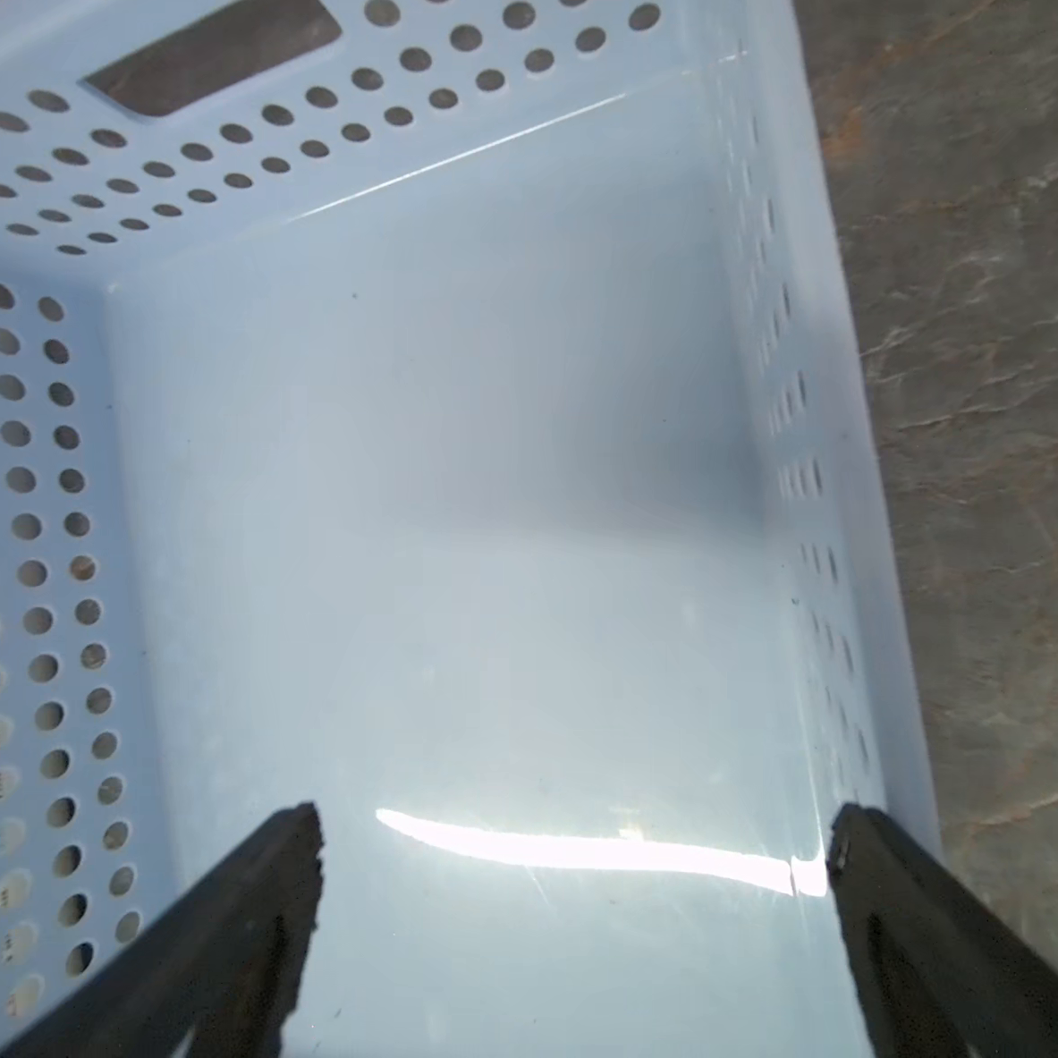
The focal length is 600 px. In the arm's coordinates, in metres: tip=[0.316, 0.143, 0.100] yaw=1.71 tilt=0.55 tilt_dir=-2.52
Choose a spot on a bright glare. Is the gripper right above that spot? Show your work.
Bright glare: at (533, 850)
Where the gripper would land: (647, 702)
Gap right in the image ≈ -0.035 m
Gap up in the image ≈ -0.047 m
Image right, in the arm's axes = (cos(yaw), sin(yaw)) = (cos(1.71), sin(1.71)) = (-0.139, 0.990)
Image up, in the arm's axes = (-sin(yaw), cos(yaw)) = (-0.990, -0.139)
Move = gap right × image right + gap up × image up = -0.035 × (-0.139, 0.990) + (-0.047) × (-0.990, -0.139) = (0.051, -0.028) m
Goal = tip + move = (0.316, 0.143) + (0.051, -0.028) = (0.367, 0.115) m
Length of the move = √(0.051² + (-0.028)²) = 0.058 m
Lined up (within 0.02 m)? 0.058 ≥ 0.02, so no
